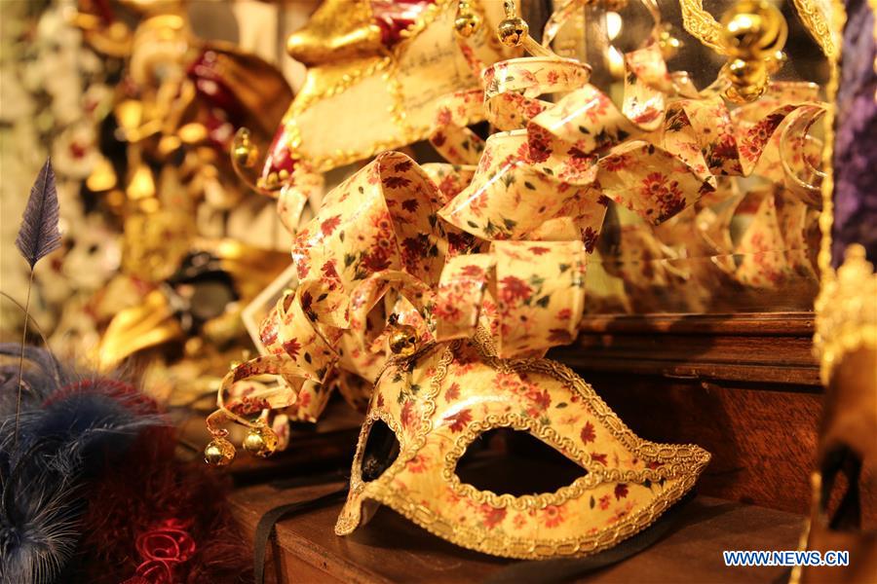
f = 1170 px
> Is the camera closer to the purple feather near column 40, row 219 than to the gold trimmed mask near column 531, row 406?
no
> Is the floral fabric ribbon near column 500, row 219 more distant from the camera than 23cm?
yes
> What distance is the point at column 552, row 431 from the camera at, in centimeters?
54.7cm
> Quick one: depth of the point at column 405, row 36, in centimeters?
75.8cm
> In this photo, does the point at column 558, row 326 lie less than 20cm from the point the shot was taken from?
no
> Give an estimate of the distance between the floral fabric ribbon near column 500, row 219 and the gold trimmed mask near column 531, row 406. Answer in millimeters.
89mm
